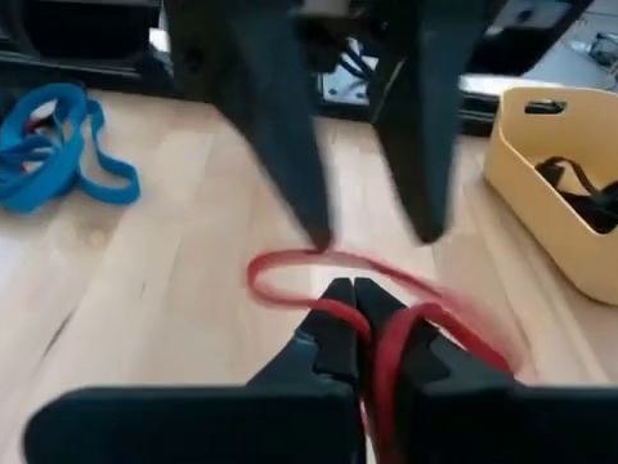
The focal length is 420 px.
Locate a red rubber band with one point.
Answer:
(281, 273)

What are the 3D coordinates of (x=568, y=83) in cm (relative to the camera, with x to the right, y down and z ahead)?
(179.4, -102.9, 288.3)

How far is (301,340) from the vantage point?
7.2 centimetres

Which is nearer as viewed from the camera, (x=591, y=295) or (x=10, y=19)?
(x=10, y=19)

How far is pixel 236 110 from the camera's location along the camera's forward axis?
0.409 feet

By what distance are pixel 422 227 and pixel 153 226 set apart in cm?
24.6

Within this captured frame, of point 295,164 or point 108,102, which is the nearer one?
point 295,164

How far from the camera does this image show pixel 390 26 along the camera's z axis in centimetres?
13.2

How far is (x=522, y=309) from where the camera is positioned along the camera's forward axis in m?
0.29

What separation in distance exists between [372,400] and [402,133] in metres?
0.08

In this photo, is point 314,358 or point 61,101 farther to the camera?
point 61,101

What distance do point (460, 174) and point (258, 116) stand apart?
35.0 cm

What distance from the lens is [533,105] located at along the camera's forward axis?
400mm

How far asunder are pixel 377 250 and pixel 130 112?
284 mm

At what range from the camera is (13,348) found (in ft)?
0.74

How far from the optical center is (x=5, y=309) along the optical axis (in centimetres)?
24.3

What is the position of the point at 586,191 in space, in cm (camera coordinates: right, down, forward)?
(24.9, -3.6, 37.4)

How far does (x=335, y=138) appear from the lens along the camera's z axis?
432mm
